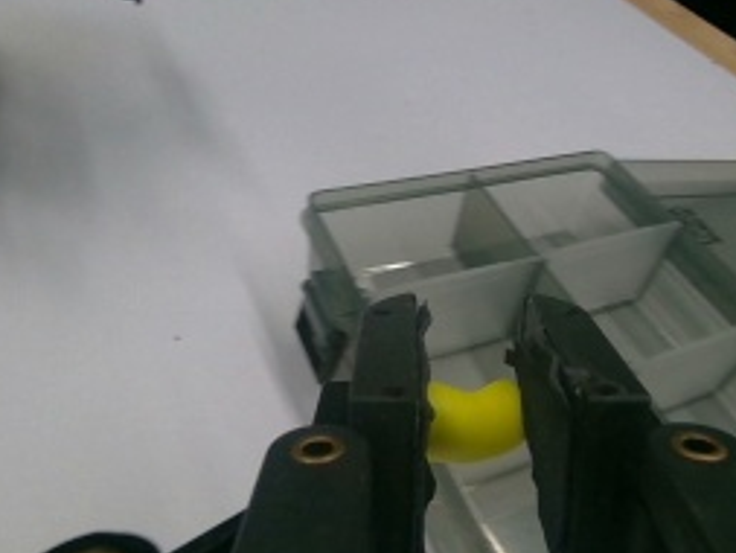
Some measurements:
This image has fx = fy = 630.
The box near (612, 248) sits 0.221 m from the camera.
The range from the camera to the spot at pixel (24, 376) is 0.207 m.
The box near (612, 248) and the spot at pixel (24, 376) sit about 0.201 m from each other.
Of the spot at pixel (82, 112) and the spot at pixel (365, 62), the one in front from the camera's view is the spot at pixel (82, 112).
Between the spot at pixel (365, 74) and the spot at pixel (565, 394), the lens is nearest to the spot at pixel (565, 394).
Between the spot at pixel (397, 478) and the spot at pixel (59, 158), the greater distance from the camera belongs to the spot at pixel (59, 158).
